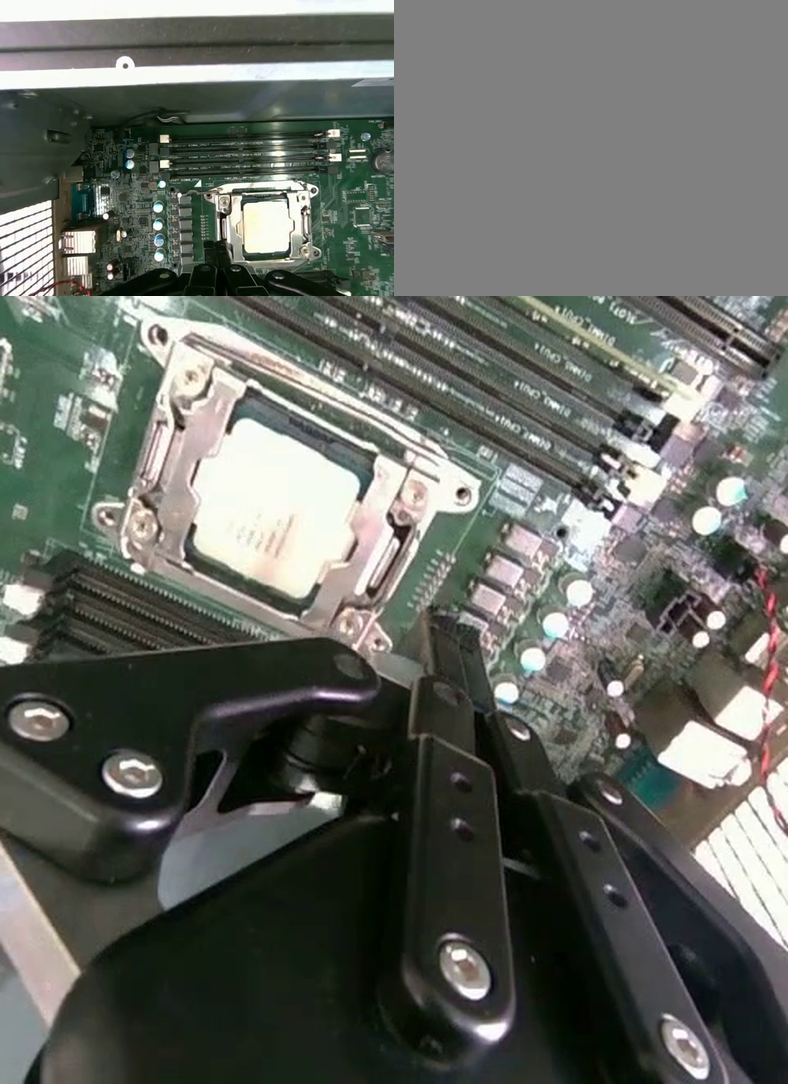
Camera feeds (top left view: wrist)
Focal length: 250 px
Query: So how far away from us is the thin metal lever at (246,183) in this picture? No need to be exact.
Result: 8 in.
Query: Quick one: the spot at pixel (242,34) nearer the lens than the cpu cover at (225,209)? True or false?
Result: True.
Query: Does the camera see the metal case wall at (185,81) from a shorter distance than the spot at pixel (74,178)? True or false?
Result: True.
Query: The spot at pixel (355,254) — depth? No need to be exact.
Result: 9 in.
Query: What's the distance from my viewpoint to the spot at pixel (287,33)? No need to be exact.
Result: 3 in.
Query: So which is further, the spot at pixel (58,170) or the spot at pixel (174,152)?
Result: The spot at pixel (174,152).
